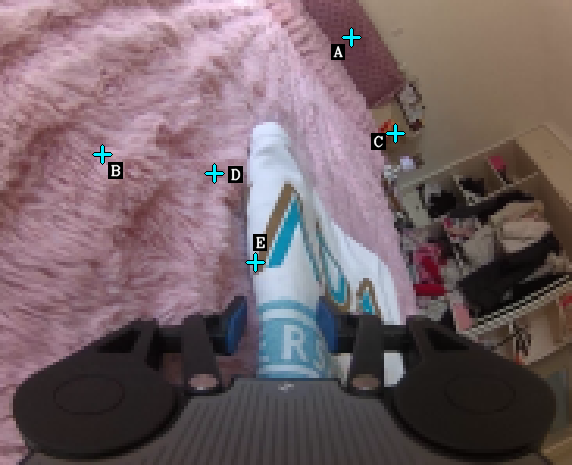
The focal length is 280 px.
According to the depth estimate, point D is 17.7 cm from the camera.
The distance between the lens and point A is 144.5 cm.
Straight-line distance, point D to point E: 6.5 cm.
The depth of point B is 10.5 cm.
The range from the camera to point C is 196.0 cm.
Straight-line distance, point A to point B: 189.0 cm.
